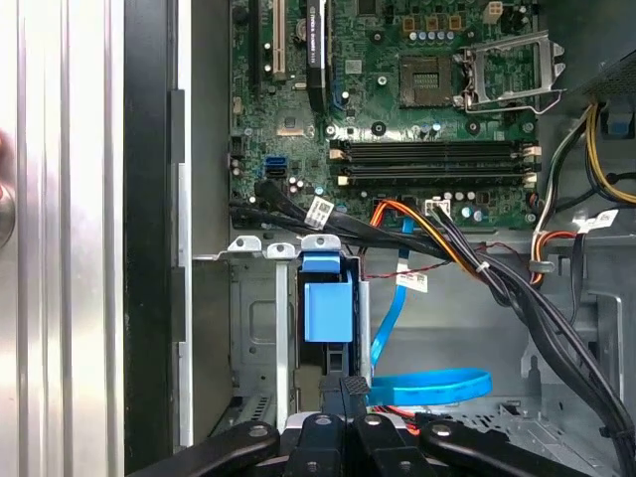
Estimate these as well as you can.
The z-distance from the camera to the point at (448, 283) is 33.1 centimetres.
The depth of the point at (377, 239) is 25.4 centimetres.
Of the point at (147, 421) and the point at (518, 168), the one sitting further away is the point at (518, 168).
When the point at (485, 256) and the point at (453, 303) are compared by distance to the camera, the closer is the point at (485, 256).
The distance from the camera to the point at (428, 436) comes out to 10.6 centimetres.
